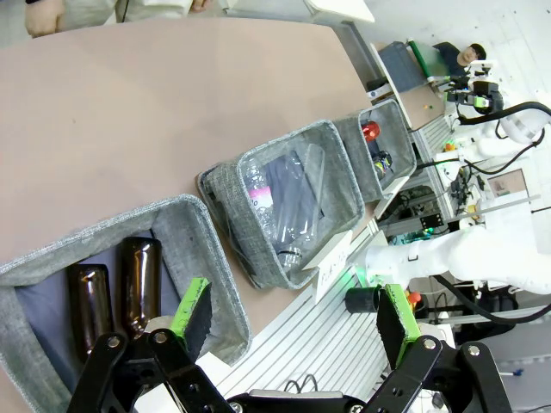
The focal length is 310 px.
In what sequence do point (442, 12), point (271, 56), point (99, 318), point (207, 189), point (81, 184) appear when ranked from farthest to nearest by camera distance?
point (442, 12) → point (271, 56) → point (207, 189) → point (81, 184) → point (99, 318)

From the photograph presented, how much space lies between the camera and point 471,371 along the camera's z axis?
0.078 metres

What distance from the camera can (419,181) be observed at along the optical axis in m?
1.926

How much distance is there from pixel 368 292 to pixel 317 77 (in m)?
0.624

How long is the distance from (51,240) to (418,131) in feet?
6.629

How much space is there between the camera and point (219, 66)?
0.571 meters

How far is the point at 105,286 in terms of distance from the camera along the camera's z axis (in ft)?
1.133

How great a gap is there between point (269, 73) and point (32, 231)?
1.882 ft

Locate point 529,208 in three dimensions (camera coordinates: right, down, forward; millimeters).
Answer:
(1575, -15, 1476)

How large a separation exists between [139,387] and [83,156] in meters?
0.384

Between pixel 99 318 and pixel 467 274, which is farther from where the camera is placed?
pixel 467 274

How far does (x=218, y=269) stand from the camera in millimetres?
386

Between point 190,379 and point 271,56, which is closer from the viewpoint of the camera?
point 190,379

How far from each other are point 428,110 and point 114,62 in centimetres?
231.5

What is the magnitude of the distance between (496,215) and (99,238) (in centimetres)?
206.6

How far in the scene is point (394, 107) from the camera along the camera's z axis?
0.851 meters

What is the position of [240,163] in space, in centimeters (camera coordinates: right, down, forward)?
(-4.8, -6.5, 42.3)

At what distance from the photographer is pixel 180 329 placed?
0.106 m

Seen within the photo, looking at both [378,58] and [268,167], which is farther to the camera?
[378,58]

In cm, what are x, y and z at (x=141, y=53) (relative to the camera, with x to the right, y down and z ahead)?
(-23.3, -27.4, 46.2)

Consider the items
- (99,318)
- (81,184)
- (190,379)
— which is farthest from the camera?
(81,184)

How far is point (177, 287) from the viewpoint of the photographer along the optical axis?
42.0 centimetres

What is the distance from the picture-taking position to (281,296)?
1.853 feet
